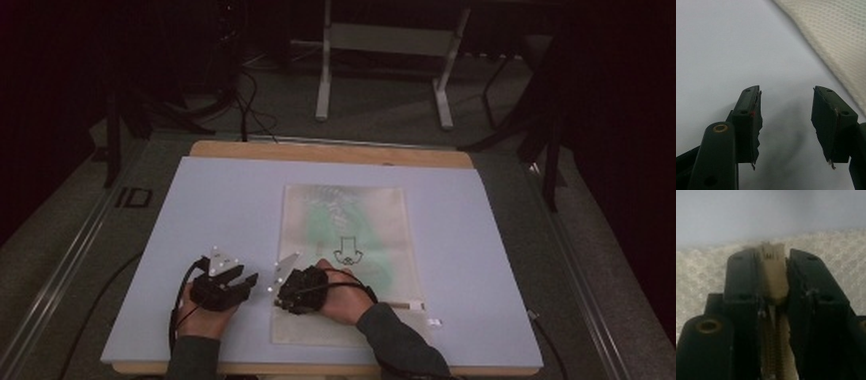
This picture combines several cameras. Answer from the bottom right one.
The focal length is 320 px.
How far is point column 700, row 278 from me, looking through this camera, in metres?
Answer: It's roughly 0.124 metres from the lens.
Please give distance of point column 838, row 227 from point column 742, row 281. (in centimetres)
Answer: About 7.1 centimetres.
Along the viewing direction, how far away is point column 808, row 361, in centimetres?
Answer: Approximately 7.6 centimetres.
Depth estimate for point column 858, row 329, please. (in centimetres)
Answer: That's 6.9 centimetres.
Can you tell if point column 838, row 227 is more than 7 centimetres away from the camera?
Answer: Yep
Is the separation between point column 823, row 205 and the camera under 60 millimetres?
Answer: Nope
